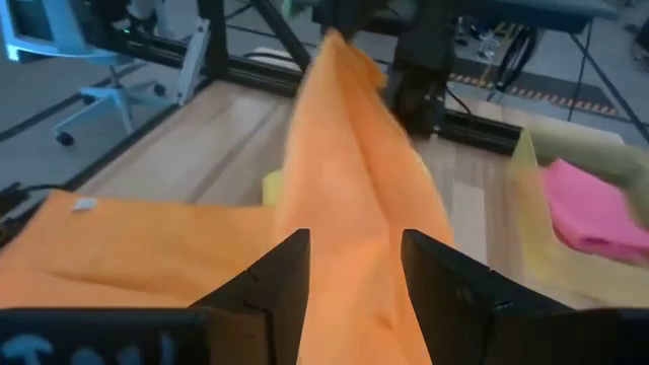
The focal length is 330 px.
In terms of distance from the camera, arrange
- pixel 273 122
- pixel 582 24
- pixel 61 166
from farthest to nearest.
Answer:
pixel 61 166 → pixel 582 24 → pixel 273 122

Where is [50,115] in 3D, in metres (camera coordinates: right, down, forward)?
(-1.527, -0.386, 1.807)

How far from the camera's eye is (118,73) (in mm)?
1880

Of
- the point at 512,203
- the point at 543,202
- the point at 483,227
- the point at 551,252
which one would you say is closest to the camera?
the point at 551,252

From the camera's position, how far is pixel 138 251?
13.37 inches

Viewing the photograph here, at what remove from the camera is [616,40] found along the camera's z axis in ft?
12.827

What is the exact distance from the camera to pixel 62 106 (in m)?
1.869

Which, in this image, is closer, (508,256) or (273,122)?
(508,256)

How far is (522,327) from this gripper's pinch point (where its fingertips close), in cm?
6.2

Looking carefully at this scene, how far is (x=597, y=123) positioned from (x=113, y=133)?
126.70 inches

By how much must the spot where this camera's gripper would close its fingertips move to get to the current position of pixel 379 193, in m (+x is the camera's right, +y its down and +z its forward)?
(0.018, -0.014, 0.066)

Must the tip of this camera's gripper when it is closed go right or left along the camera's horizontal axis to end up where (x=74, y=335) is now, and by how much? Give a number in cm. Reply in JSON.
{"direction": "left", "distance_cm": 3.8}

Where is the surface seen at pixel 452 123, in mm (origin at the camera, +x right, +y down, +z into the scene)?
(222, -107, 572)

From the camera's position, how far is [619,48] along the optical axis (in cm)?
373.2

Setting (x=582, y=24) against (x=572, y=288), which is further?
(x=582, y=24)

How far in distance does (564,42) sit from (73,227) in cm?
472.9

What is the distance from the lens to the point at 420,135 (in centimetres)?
55.8

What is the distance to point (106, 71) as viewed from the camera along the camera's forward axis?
2.189 meters

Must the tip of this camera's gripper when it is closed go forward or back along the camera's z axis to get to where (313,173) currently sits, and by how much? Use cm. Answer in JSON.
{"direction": "forward", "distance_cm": 6.8}

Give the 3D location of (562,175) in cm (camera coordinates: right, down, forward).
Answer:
(33.6, -1.2, 46.3)

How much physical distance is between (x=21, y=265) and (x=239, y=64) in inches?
18.33

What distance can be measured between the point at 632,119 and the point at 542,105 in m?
0.703

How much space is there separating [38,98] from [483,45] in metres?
3.613

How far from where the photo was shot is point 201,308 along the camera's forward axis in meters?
0.036

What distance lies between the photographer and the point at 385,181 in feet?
0.574

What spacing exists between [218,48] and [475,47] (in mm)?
3285

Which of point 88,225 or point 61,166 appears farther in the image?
point 61,166
